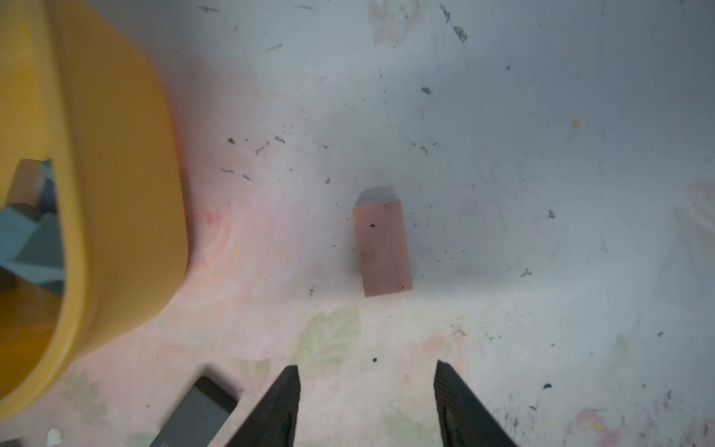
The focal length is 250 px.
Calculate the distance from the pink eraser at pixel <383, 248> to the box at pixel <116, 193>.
around 10.8 centimetres
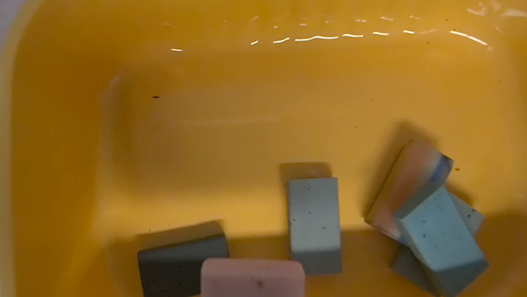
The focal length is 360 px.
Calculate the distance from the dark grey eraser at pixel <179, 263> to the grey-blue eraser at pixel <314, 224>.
around 6.8 centimetres
